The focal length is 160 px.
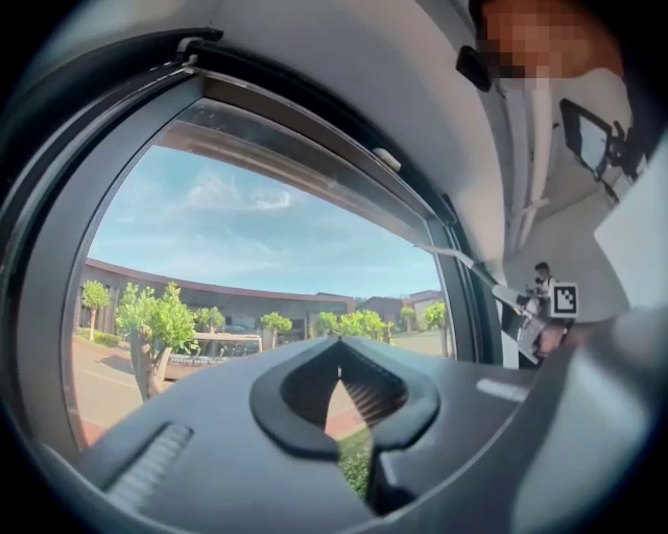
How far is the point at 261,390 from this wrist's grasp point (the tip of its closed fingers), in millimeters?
72

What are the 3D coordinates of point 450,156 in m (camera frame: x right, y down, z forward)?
(0.357, -0.334, 0.368)

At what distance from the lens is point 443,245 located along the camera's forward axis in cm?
51.5

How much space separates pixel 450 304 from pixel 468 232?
0.595m

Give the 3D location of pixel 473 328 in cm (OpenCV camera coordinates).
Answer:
(45.3, 20.9, 39.9)

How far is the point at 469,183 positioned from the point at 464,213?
0.213 metres

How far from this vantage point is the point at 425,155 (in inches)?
14.92

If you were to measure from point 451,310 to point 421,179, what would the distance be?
42.7 cm

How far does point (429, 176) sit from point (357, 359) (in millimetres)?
594

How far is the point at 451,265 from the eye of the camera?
48.8 centimetres

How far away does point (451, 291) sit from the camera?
47.0cm

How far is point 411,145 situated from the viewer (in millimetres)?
353

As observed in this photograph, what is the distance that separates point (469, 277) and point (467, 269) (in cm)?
3.0

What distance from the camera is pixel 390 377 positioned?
0.062m

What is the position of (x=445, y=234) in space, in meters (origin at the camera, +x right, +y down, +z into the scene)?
(0.414, -0.114, 0.519)

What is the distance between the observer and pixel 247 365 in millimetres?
63

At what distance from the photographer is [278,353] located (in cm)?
7.9

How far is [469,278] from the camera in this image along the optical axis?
446 millimetres

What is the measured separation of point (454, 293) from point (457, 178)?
0.410 metres
